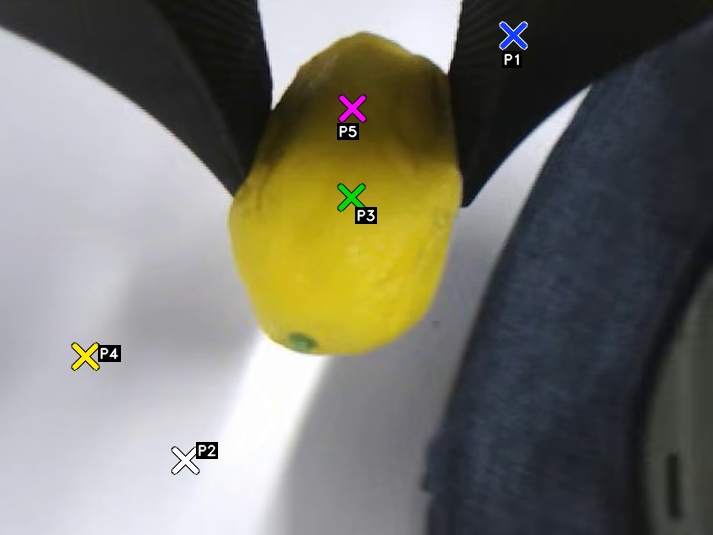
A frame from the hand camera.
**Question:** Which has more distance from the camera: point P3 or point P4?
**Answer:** Point P4

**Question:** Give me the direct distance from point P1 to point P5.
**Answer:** 1.4 inches

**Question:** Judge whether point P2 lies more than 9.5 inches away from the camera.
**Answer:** No

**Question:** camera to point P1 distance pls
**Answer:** 2.5 inches

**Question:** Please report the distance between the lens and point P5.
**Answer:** 3.7 inches

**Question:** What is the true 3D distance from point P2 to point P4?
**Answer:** 1.7 inches

